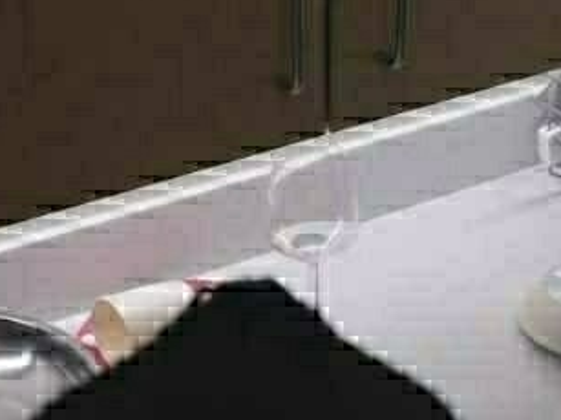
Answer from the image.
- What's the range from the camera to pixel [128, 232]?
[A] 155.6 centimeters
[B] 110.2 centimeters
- B
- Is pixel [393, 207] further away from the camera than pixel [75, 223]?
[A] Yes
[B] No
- A
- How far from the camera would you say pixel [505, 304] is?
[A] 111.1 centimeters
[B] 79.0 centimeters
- A
